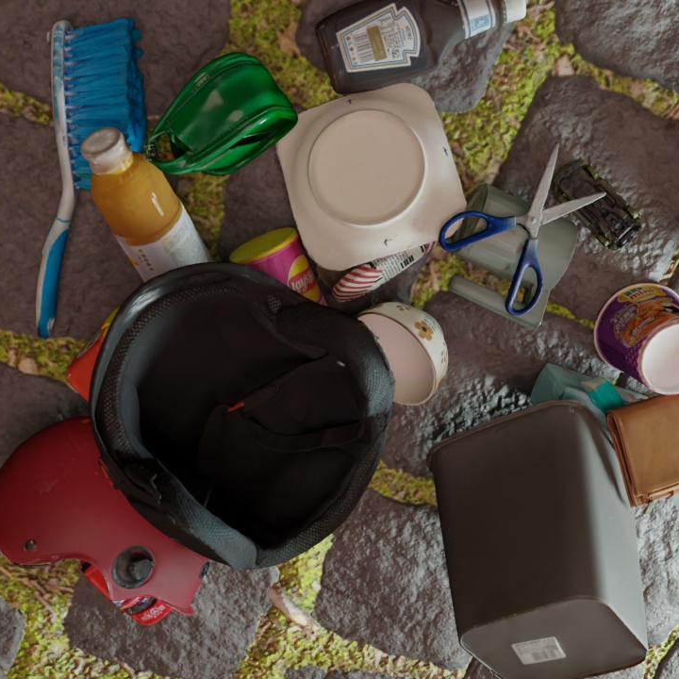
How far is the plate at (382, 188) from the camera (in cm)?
82.2
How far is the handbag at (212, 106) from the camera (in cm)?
77.7
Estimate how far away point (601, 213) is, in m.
0.89
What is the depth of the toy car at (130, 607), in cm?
97.8
